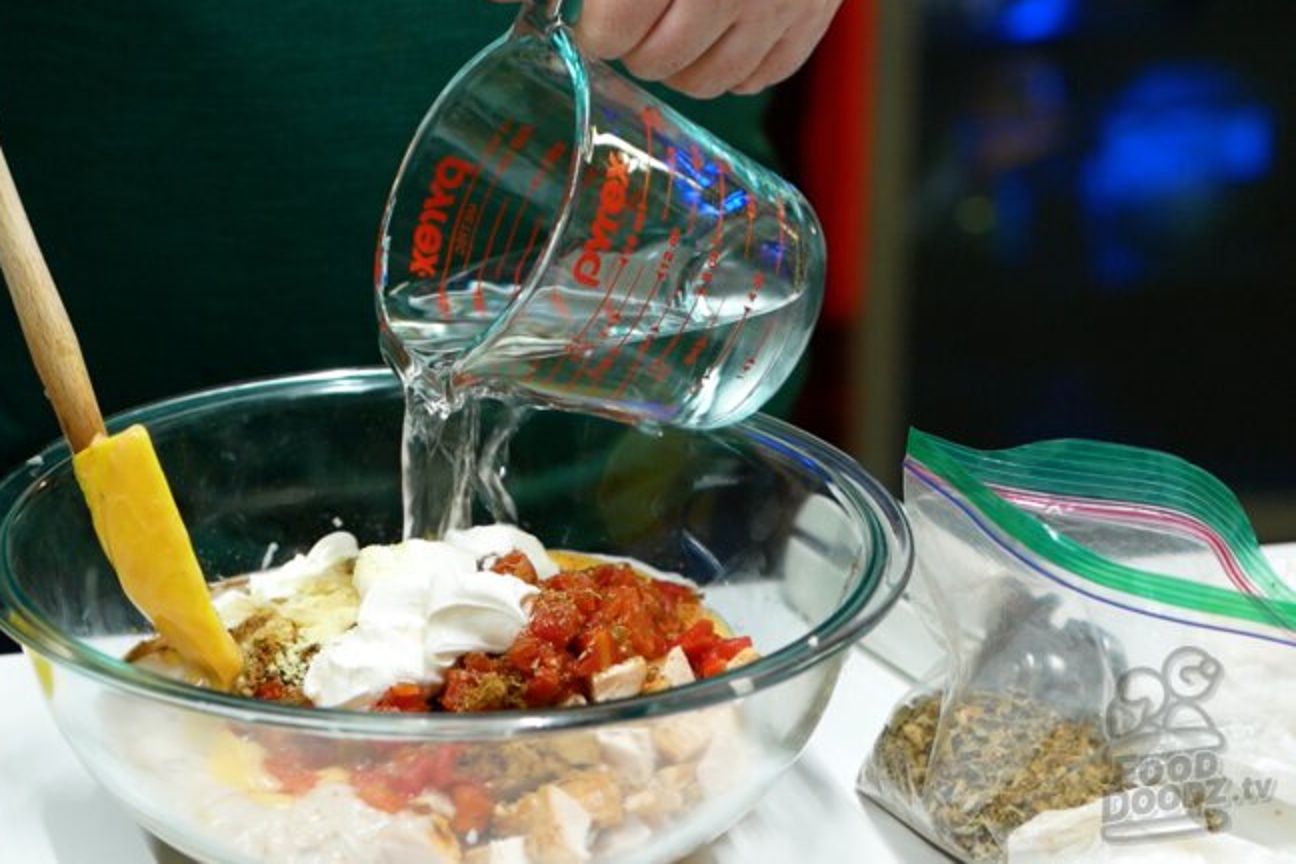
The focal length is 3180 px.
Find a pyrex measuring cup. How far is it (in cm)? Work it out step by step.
Pixel: (589, 245)
Edge pixels: (405, 161), (801, 345)
Size in the image = √((801 - 405)² + (345 - 161)²) = 437 px
Actual size ≈ 13.4 cm
Distance from the camera = focal length · actual size / size in the image = 3180 · 13.4 / 437 = 97.5 cm
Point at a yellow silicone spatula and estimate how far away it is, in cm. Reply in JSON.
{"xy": [71, 395], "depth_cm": 93.3}
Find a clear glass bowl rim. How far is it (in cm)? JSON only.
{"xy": [221, 705], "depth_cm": 84.6}
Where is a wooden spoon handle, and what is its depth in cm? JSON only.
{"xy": [17, 257], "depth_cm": 92.3}
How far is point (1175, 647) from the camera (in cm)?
89.5
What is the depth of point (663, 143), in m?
0.966
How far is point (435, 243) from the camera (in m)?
1.012
